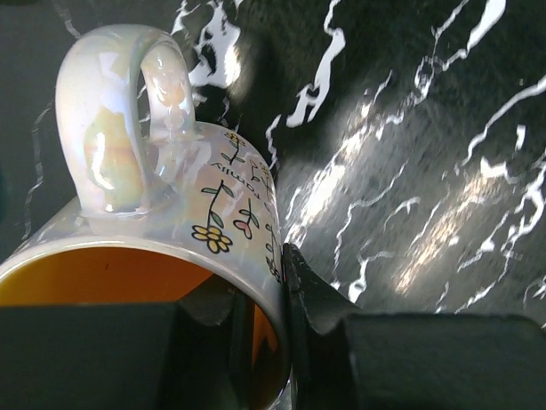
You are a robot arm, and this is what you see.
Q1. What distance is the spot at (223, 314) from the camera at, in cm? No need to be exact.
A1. about 7 cm

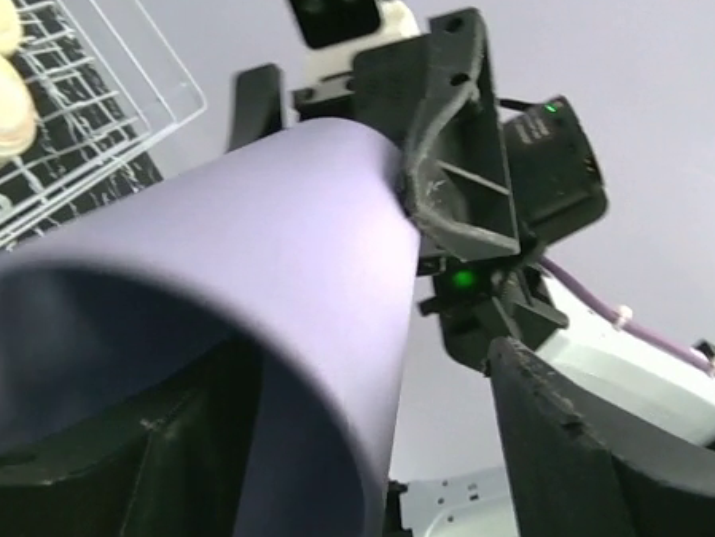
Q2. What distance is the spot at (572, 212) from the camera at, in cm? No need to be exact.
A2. about 33 cm

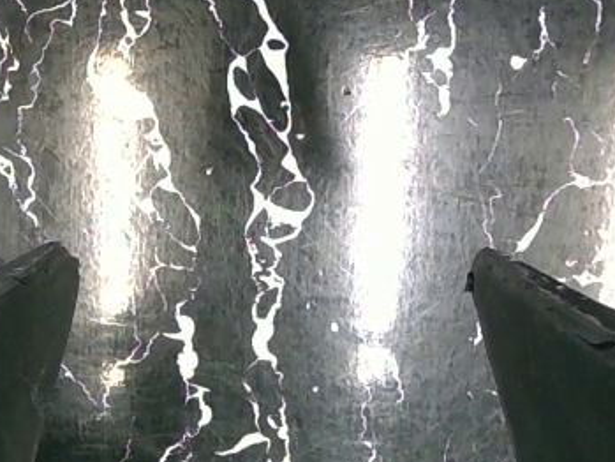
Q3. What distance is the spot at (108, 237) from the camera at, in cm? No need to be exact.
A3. about 28 cm

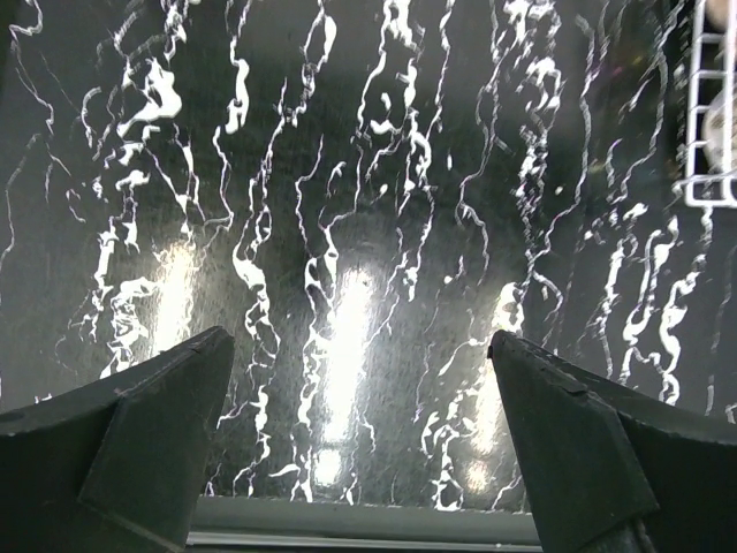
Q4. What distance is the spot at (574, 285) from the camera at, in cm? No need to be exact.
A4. about 39 cm

